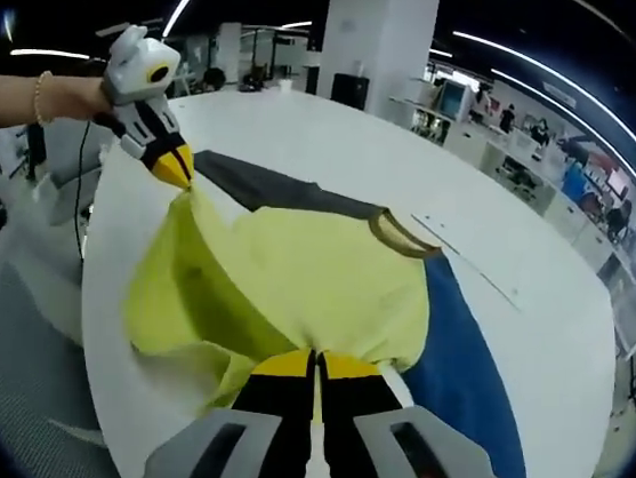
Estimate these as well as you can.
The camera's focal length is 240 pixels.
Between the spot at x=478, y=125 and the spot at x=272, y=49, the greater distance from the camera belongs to the spot at x=272, y=49.
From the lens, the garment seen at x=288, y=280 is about 11.4 inches away.
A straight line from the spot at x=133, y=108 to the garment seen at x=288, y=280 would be 11.1 inches long.
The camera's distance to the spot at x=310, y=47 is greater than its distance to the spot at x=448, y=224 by 91.5 inches.
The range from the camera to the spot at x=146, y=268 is 9.0 inches.
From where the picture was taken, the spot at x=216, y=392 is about 6.9 inches away.
